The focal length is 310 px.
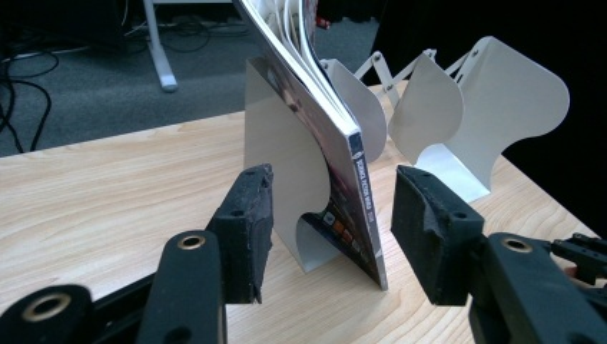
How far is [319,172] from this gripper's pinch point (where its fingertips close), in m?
0.11

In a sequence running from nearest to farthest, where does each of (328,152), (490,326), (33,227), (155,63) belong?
(490,326), (328,152), (33,227), (155,63)

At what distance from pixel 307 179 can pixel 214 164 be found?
201 millimetres

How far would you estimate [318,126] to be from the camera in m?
0.17

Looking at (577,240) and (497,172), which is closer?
(577,240)

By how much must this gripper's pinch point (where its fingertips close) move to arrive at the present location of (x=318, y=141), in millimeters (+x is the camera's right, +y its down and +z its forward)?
(0, -28, 91)

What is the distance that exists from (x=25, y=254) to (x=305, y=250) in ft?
0.90

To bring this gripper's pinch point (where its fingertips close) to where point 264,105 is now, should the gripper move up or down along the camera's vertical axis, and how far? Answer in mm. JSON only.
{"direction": "up", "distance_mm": 65}

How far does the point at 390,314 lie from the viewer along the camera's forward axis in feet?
1.04

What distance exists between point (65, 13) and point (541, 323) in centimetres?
187.6

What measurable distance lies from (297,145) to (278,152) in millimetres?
38

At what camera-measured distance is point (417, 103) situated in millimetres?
408

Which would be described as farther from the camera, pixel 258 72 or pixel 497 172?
pixel 497 172

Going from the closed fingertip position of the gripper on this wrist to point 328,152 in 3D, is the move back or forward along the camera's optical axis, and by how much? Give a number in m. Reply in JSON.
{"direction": "forward", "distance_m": 0.073}

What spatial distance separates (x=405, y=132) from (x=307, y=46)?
0.32 metres

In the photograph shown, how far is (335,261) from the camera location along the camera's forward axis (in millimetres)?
345

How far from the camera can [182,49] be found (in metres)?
1.77

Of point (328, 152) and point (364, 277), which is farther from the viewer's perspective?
point (364, 277)

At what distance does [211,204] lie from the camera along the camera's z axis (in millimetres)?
365

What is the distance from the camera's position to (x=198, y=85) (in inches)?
62.17

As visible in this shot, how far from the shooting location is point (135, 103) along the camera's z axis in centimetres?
141.1

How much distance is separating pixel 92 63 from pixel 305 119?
1.79 m

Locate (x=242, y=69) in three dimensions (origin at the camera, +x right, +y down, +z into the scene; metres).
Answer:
(-0.342, -0.576, 1.737)

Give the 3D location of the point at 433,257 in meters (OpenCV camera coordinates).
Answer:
(0.032, 0.021, 0.077)

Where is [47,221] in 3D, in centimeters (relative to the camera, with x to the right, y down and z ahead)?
(-26.5, 5.1, 31.9)

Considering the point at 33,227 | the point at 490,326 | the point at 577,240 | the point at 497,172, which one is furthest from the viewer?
the point at 497,172

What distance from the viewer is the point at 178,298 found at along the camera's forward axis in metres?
0.05
